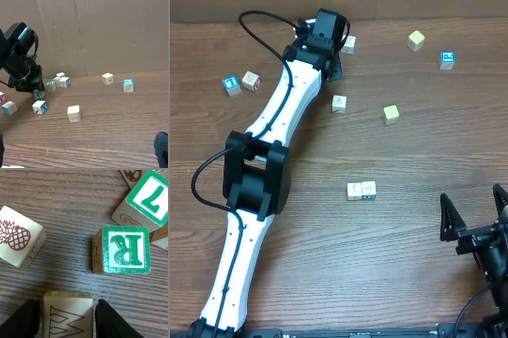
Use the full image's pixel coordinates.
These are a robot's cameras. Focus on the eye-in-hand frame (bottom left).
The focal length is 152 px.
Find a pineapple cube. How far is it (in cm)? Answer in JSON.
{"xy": [13, 237], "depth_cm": 9.4}
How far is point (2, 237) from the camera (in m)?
0.094
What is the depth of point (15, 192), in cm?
13.3
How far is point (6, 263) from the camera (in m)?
0.123
